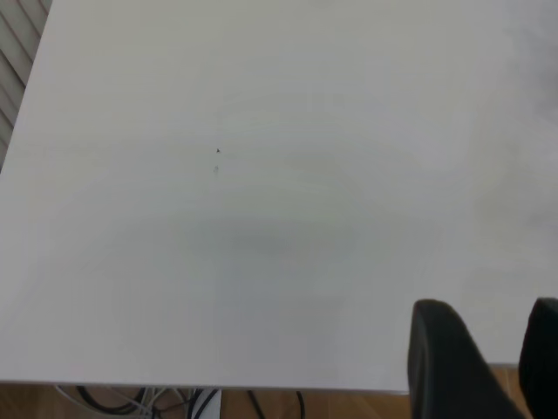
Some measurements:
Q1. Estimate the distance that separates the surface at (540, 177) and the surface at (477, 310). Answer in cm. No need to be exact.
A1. 16 cm

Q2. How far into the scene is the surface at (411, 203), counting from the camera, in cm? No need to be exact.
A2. 52 cm

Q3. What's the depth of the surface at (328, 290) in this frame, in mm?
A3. 489 mm

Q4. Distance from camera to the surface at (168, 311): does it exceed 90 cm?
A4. no

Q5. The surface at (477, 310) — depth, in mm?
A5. 478 mm

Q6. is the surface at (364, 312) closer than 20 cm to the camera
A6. no

